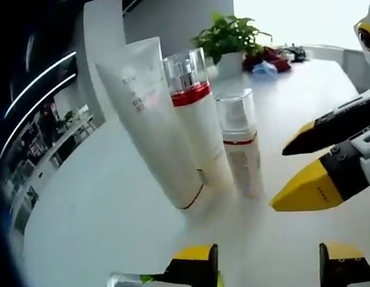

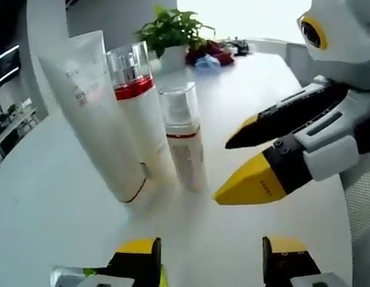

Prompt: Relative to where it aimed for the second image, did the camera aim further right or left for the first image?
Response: Left

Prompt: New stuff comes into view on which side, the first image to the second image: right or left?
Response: Right

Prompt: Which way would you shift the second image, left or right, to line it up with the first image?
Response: Right

